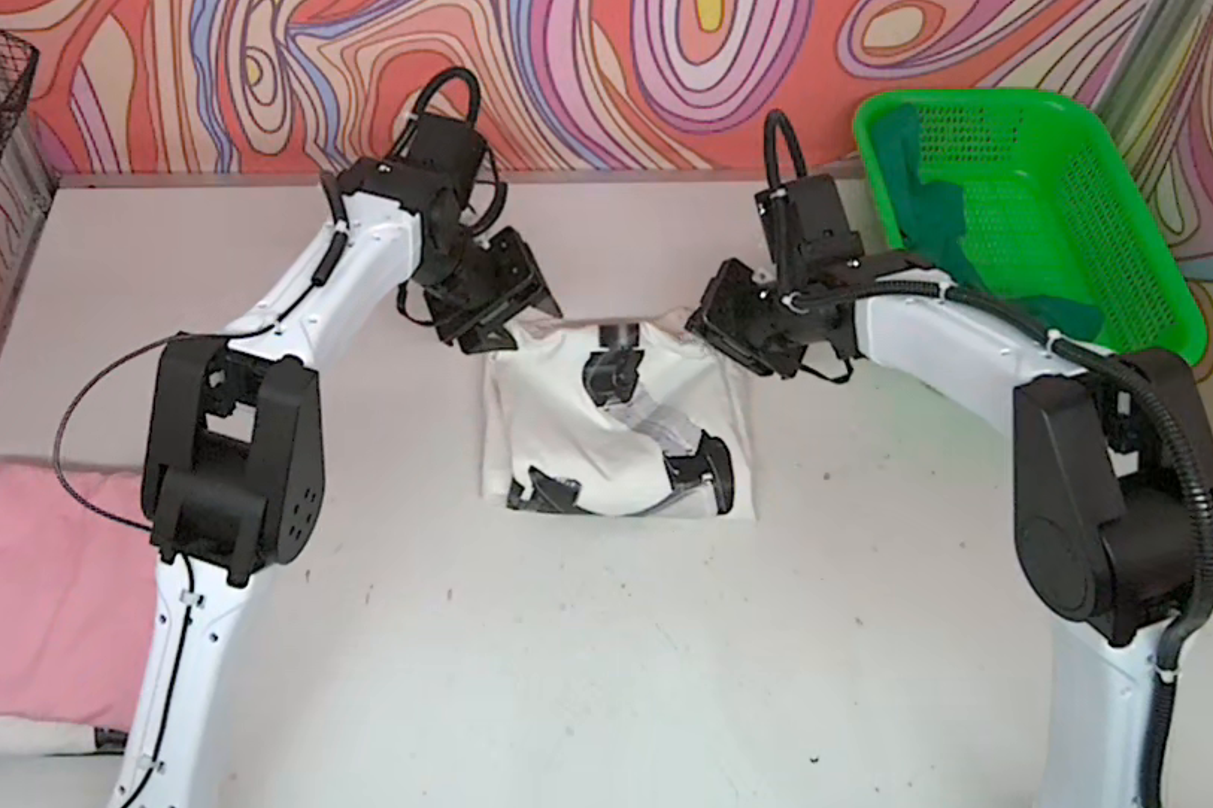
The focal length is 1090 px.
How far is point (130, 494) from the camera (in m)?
0.640
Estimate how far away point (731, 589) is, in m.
0.926
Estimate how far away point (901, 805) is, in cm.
82.9
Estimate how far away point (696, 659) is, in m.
0.891
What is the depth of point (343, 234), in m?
0.729
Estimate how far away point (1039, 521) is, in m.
0.580
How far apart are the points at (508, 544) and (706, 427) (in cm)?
20.5
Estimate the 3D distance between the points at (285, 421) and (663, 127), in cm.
74.9
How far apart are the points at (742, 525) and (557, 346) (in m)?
0.231
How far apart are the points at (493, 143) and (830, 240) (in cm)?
52.6
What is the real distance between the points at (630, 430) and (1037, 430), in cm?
46.9
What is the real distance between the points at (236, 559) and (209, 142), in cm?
72.2
